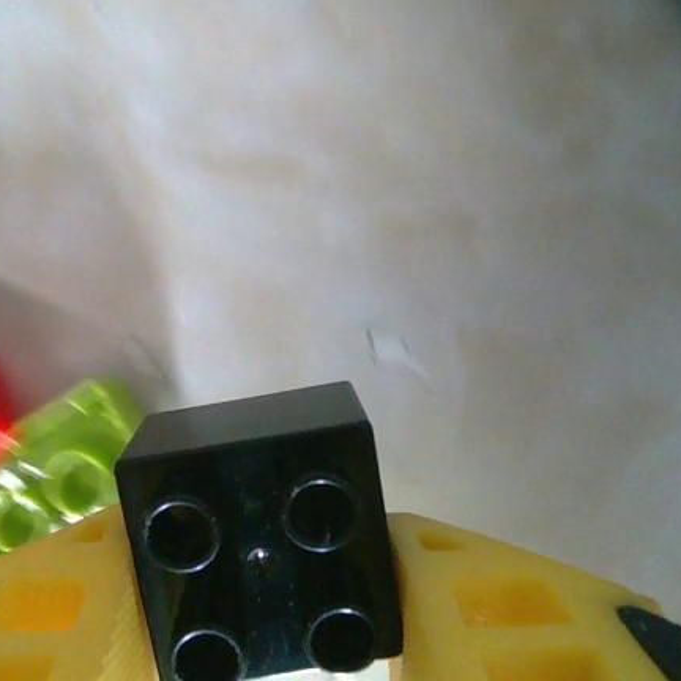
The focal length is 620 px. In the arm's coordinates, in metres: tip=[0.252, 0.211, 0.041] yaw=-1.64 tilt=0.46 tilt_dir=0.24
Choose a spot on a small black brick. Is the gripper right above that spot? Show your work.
Small black brick: pixel (253, 468)
Going straight down, the gripper lands at: (264, 543)
Error right in the picture ≈ 0.001 m
Error up in the picture ≈ 0.016 m
Picture right, in the arm's axes = (cos(yaw), sin(yaw)) = (cos(-1.64), sin(-1.64)) = (-0.069, -0.998)
Picture up, in the arm's axes = (-sin(yaw), cos(yaw)) = (0.998, -0.069)
Move = error right · picture right + error up · picture up = 0.001 · (-0.069, -0.998) + 0.016 · (0.998, -0.069) = (0.016, -0.002) m
New position = tip + move = (0.252, 0.211) + (0.016, -0.002) = (0.268, 0.209) m
Length of the move = √(0.016² + (-0.002)²) = 0.016 m
Lined up (within 0.02 m)? 0.016 < 0.02, so yes
